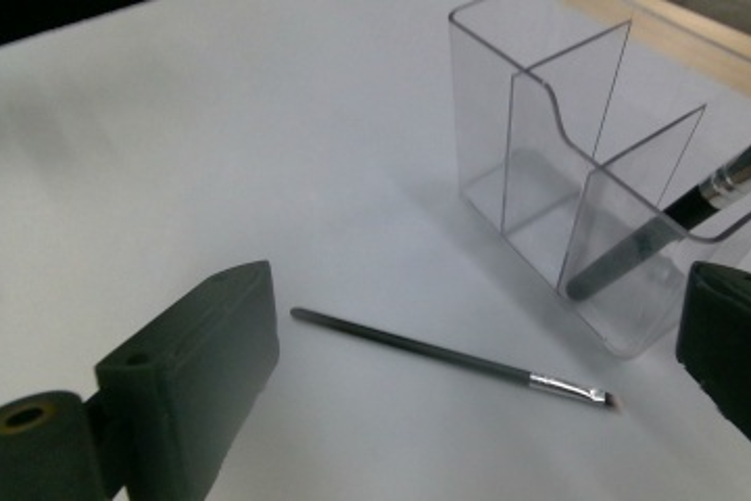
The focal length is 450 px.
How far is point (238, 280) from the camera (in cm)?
7.2
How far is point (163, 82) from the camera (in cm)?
34.3
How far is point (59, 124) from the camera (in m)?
0.321
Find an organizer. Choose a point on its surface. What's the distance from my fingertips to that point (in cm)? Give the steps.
Where the fingertips would meet: pixel (473, 275), depth ≈ 11.2 cm
Organizer: pixel (612, 107), depth ≈ 20.5 cm
Ahead = object depth − fingertip depth = 20.5 − 11.2 = 9.3 cm
Right of the fingertips ≈ 7.1 cm
Down from the fingertips ≈ -7.1 cm
Total distance = √(ahead² + right² + down²) = √(9.3² + 7.1² + (-7.1)²) = 13.7 cm
